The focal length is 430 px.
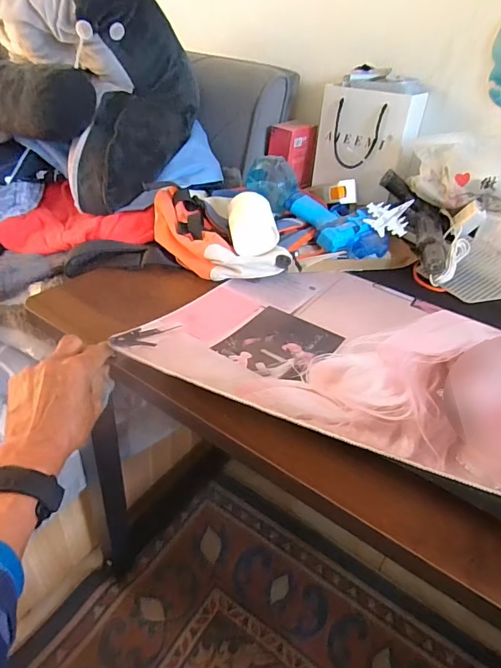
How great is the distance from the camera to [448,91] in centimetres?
79.6

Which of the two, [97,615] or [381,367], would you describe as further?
[97,615]

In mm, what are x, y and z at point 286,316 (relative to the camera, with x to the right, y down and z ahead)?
(49, -24, 592)

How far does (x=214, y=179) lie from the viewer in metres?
0.790

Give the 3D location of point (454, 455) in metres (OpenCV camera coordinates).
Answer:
(0.202, 0.120, 0.426)

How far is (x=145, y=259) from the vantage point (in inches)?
26.62

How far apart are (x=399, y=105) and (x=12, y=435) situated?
792 millimetres

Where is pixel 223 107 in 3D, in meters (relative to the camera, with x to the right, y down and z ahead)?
(-0.055, -0.458, 0.874)

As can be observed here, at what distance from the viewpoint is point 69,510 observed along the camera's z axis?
2.998 ft

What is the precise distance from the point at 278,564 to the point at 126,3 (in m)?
1.190

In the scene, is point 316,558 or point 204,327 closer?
point 204,327

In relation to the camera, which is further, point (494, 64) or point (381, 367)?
point (494, 64)

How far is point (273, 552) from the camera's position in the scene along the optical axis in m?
1.089

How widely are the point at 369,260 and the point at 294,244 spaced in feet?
0.457

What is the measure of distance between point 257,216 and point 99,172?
0.957 feet

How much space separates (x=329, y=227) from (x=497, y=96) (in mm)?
392

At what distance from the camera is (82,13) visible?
0.668 meters

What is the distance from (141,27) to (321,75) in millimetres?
404

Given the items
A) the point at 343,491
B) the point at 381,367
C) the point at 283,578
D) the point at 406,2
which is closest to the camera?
the point at 343,491

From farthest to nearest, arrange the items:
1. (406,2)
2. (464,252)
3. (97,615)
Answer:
(97,615), (406,2), (464,252)

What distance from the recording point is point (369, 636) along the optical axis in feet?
3.188

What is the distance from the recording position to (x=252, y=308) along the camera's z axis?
23.53 inches

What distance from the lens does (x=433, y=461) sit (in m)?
0.413
